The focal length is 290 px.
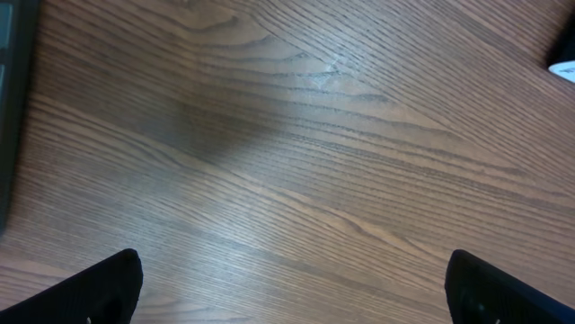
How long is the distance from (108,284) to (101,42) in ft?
0.716

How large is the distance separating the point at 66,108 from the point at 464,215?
402 mm

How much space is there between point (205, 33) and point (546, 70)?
1.037ft

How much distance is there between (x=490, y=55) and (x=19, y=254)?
0.477m

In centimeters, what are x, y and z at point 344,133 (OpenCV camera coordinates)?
(5.2, -2.7, 27.3)

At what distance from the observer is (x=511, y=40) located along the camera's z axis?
262 mm

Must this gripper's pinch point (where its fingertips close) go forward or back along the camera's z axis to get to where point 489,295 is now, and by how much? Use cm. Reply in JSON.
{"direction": "back", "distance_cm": 2.3}

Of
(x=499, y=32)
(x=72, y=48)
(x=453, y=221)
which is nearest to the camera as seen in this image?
(x=72, y=48)

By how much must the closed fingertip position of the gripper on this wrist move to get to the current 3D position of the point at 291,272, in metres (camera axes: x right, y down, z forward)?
(0.004, 0.087, 0.226)

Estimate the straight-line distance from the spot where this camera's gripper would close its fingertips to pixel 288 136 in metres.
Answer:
0.182

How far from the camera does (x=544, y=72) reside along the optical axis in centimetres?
27.6

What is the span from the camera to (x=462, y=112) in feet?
0.920

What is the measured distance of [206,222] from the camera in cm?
28.7

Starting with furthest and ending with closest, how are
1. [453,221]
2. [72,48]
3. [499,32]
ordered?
[453,221] > [499,32] > [72,48]

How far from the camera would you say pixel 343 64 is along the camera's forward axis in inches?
9.90

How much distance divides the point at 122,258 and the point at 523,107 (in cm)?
35.6

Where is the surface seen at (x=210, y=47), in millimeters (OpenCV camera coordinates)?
(-63, -93, 235)

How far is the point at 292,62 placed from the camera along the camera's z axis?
0.246 metres

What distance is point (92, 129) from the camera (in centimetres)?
24.4

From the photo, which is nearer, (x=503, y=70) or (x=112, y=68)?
(x=112, y=68)

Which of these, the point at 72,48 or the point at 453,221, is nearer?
the point at 72,48

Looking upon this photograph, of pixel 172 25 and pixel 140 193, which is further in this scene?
pixel 140 193

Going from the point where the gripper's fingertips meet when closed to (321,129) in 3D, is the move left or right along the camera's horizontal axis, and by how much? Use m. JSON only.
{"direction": "right", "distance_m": 0.031}

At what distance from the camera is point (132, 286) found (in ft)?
0.278

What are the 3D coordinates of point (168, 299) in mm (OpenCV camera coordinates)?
(-130, 147, 313)

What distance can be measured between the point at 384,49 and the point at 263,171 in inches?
5.97

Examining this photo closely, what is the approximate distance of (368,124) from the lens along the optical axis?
273 mm
